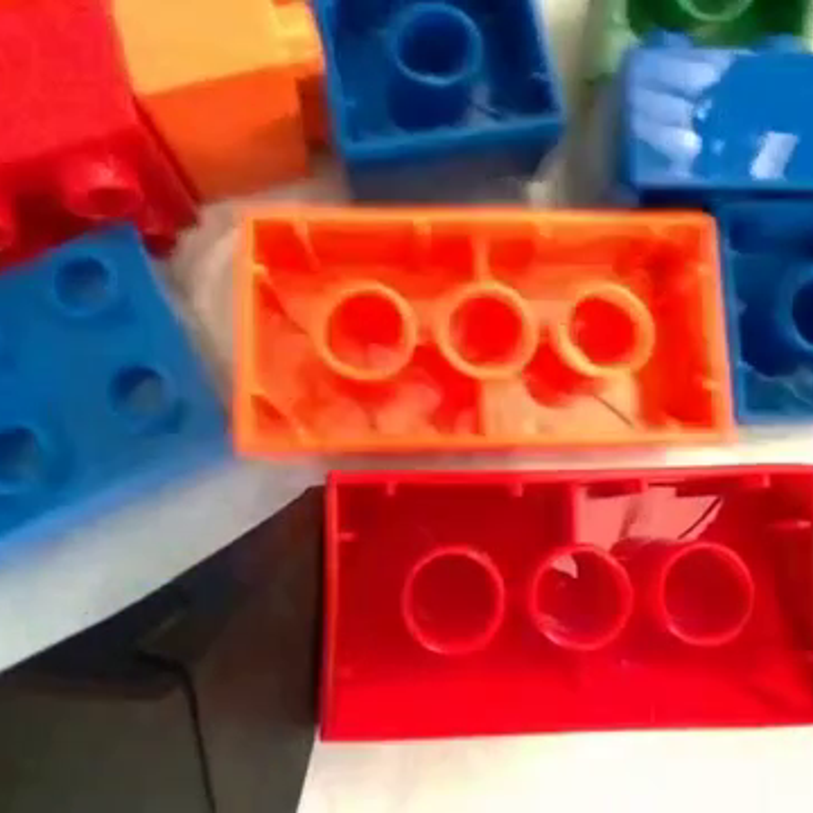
Treated as a south-up map, would the blue block at (21, 405) lie to the north of the red block at (558, 599)? no
If the arm must stay on the far side of the orange block at (452, 328) from the blue block at (21, 405), which side of the orange block at (452, 328) should it be on, left or right? right
Would it be a mistake to describe the red block at (558, 599) as being to the right of the blue block at (21, 405) in this photo? no
